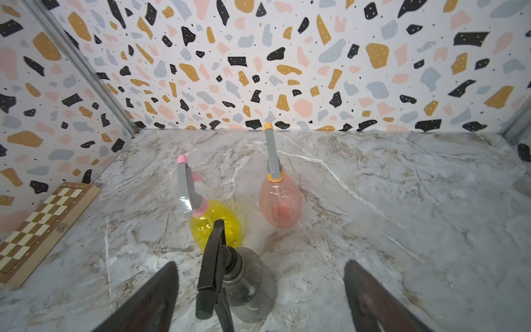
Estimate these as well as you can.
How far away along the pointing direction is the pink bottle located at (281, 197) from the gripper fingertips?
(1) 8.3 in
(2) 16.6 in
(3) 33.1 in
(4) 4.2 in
1
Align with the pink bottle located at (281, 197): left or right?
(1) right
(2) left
1
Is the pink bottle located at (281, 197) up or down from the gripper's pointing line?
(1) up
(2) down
2
